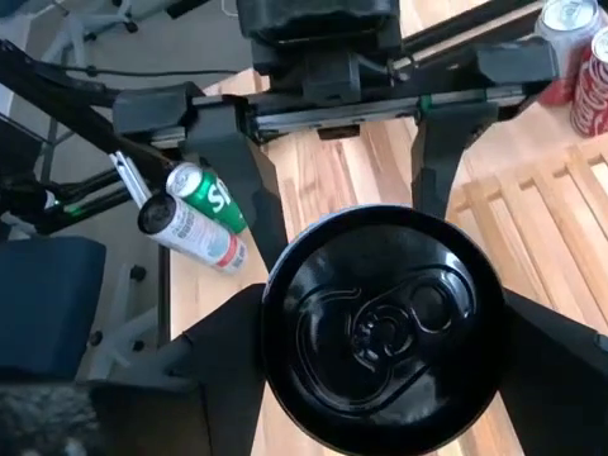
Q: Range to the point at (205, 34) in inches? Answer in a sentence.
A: It's roughly 93.5 inches from the lens.
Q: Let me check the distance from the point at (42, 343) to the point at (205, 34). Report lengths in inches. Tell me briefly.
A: roughly 73.0 inches
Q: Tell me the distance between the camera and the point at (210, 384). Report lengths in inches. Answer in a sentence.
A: It's about 2.6 inches away.
